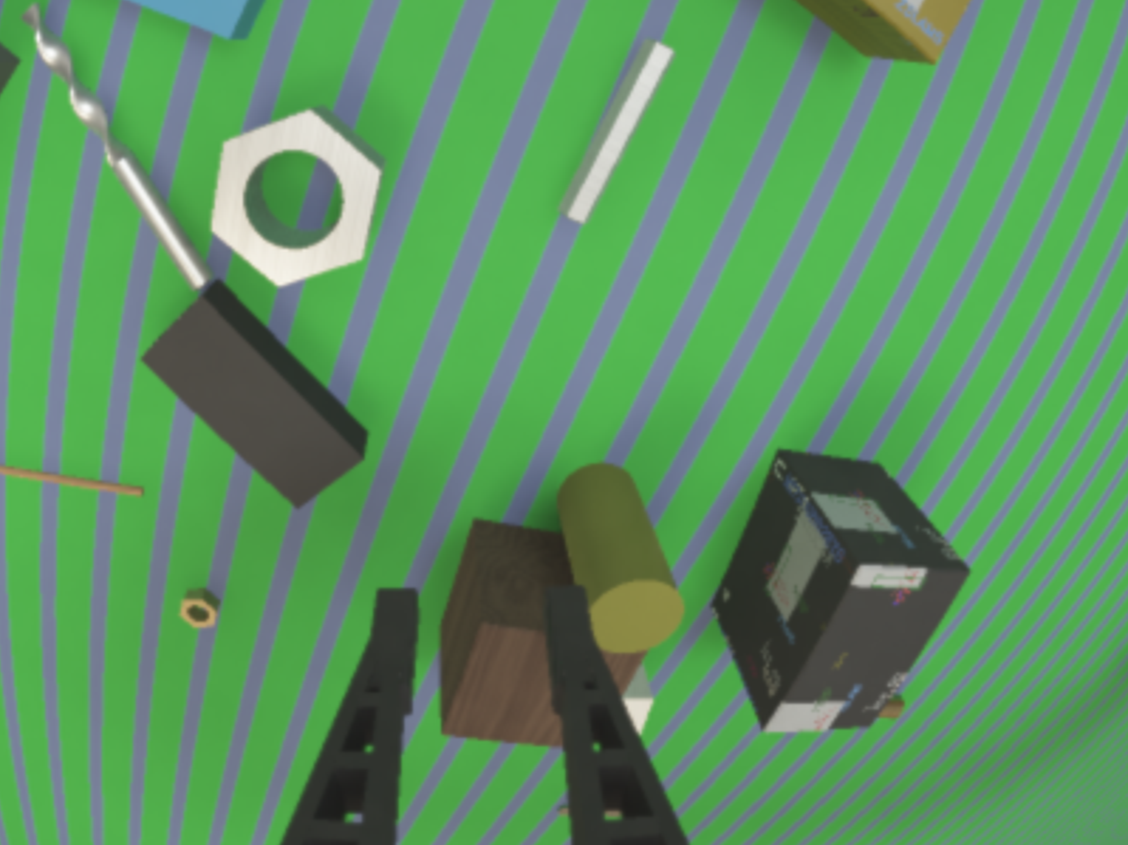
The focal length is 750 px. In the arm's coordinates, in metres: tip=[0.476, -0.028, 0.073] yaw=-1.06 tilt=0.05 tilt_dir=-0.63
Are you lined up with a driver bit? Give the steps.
Driver bit: at (617, 131)
Where the gripper would land: (463, 365)
Gap right in the picture ≈ 0.039 m
Gap up in the picture ≈ 0.068 m
Picture right, in the arm's axes = (cos(yaw), sin(yaw)) = (cos(-1.06), sin(-1.06)) = (0.489, -0.872)
Picture up, in the arm's axes = (-sin(yaw), cos(yaw)) = (0.872, 0.489)
Move = gap right * picture right + gap up * picture up = 0.039 * (0.489, -0.872) + 0.068 * (0.872, 0.489) = (0.078, -0.001) m
New position = tip + move = (0.476, -0.028) + (0.078, -0.001) = (0.554, -0.029) m
Length of the move = sqrt(0.078^2 + (-0.001)^2) = 0.078 m
Lined up (within 0.02 m)? 0.078 >= 0.02, so no
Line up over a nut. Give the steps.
Nut: at (269, 233)
Where the gripper would land: (463, 365)
Gap right in the picture ≈ -0.049 m
Gap up in the picture ≈ 0.045 m
Picture right, in the arm's axes = (cos(yaw), sin(yaw)) = (cos(-1.06), sin(-1.06)) = (0.489, -0.872)
Picture up, in the arm's axes = (-sin(yaw), cos(yaw)) = (0.872, 0.489)
Move = gap right * picture right + gap up * picture up = -0.049 * (0.489, -0.872) + 0.045 * (0.872, 0.489) = (0.015, 0.065) m
New position = tip + move = (0.476, -0.028) + (0.015, 0.065) = (0.491, 0.037) m
Length of the move = sqrt(0.015^2 + 0.065^2) = 0.067 m
Lined up before the move (within 0.02 m)? 0.067 >= 0.02, so no
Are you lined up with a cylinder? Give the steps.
Cylinder: at (617, 560)
Where the gripper would land: (463, 365)
Gap right in the picture ≈ 0.038 m
Gap up in the picture ≈ -0.035 m
Picture right, in the arm's axes = (cos(yaw), sin(yaw)) = (cos(-1.06), sin(-1.06)) = (0.489, -0.872)
Picture up, in the arm's axes = (-sin(yaw), cos(yaw)) = (0.872, 0.489)
Move = gap right * picture right + gap up * picture up = 0.038 * (0.489, -0.872) + (-0.035) * (0.872, 0.489) = (-0.012, -0.050) m
New position = tip + move = (0.476, -0.028) + (-0.012, -0.050) = (0.464, -0.078) m
Length of the move = sqrt((-0.012)^2 + (-0.050)^2) = 0.051 m
Lined up (within 0.02 m)? 0.051 >= 0.02, so no
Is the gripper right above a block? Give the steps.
Block: at (258, 397)
Where the gripper would land: (463, 365)
Gap right in the picture ≈ -0.057 m
Gap up in the picture ≈ 0.001 m
Picture right, in the arm's axes = (cos(yaw), sin(yaw)) = (cos(-1.06), sin(-1.06)) = (0.489, -0.872)
Picture up, in the arm's axes = (-sin(yaw), cos(yaw)) = (0.872, 0.489)
Move = gap right * picture right + gap up * picture up = -0.057 * (0.489, -0.872) + 0.001 * (0.872, 0.489) = (-0.027, 0.050) m
New position = tip + move = (0.476, -0.028) + (-0.027, 0.050) = (0.449, 0.022) m
Length of the move = sqrt((-0.027)^2 + 0.050^2) = 0.057 m
Lined up (within 0.02 m)? 0.057 >= 0.02, so no
